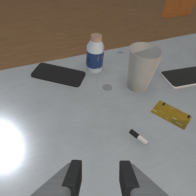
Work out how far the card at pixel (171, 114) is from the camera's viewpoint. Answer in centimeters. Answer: I'd estimate 49.7 cm.
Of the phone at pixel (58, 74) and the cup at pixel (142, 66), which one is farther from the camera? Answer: I think the phone.
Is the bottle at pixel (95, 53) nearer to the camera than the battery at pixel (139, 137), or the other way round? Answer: The battery is in front.
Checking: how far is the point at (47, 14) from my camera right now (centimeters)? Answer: The depth is 263.0 cm.
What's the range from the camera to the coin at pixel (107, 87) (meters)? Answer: It's 0.551 m away.
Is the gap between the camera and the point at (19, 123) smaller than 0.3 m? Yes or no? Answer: No.
